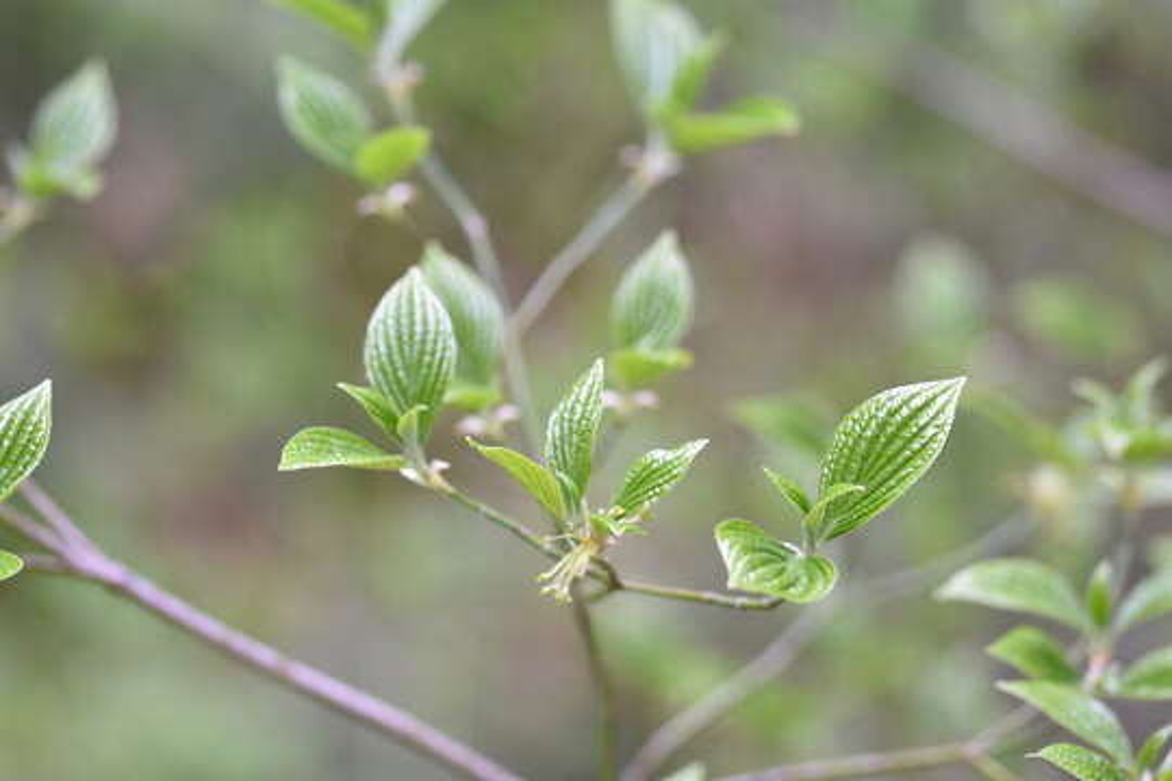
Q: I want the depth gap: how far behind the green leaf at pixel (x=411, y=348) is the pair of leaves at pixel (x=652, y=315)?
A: About 0.056 m
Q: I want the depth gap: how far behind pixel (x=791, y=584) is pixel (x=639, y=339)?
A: About 0.084 m
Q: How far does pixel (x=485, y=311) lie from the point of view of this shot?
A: About 0.417 m
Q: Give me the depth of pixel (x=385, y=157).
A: About 0.441 m
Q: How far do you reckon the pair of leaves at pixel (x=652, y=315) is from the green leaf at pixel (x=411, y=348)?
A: About 0.079 m
